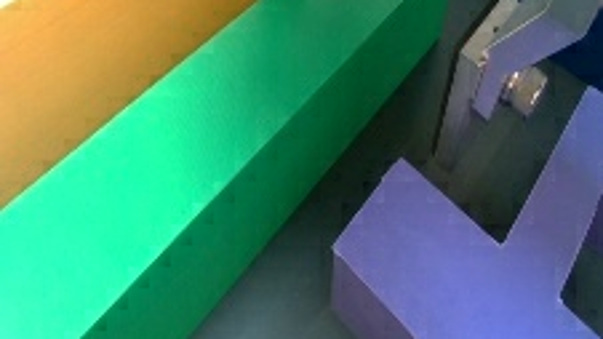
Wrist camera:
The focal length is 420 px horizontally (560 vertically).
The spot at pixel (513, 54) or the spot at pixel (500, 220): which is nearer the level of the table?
The spot at pixel (500, 220)
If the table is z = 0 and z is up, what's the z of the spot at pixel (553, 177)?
3.0 cm
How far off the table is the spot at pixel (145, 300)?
2.9 cm
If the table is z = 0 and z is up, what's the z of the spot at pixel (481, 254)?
3.0 cm
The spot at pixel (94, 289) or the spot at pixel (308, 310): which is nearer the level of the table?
The spot at pixel (308, 310)
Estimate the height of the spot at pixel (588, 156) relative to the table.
3.0 cm
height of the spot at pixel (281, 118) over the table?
3.7 cm
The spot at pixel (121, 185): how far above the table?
3.7 cm
